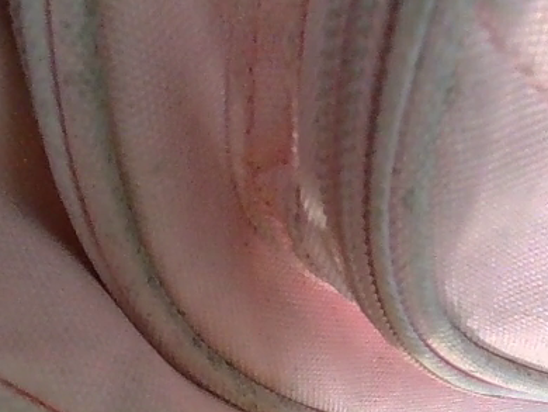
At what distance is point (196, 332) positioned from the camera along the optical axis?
75 mm

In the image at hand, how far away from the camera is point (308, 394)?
0.08 metres

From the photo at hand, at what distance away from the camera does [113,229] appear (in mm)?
69

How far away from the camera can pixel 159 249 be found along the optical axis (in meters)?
0.07

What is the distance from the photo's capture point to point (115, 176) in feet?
0.22

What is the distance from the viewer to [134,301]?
72mm

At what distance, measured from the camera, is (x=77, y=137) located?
6.6 centimetres
